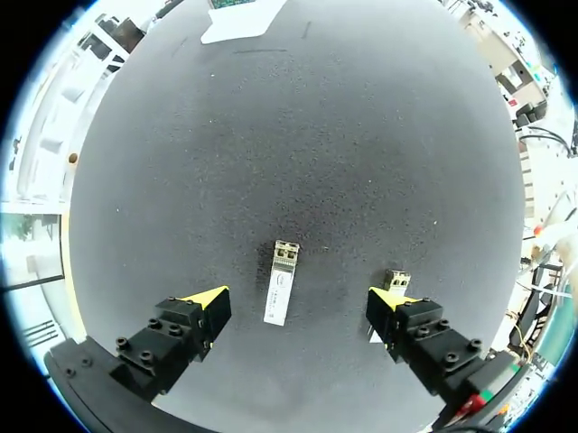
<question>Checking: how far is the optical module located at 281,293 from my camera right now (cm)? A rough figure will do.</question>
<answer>11</answer>
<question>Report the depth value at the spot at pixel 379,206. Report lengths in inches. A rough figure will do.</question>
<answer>5</answer>
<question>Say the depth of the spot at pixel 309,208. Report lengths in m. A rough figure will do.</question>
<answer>0.12</answer>
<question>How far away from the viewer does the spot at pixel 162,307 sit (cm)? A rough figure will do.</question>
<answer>6</answer>
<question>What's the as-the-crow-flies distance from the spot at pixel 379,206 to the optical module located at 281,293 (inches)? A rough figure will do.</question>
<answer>3</answer>
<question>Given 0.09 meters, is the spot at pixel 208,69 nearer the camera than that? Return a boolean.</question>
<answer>False</answer>
